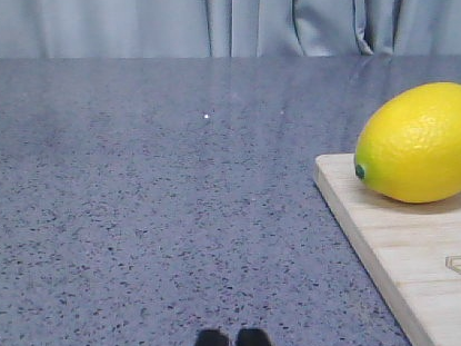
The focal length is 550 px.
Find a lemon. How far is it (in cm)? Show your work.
Pixel: (429, 141)
Opposite edges: (428, 83), (428, 203)
Size in the image = 203 - 83 = 120 px
Actual size ~ 6.8 cm
Distance from the camera = focal length * actual size / size in the image = 550 * 6.8 / 120 = 31.2 cm
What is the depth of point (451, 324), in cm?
23.7
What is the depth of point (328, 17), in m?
0.670
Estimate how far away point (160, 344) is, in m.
0.248
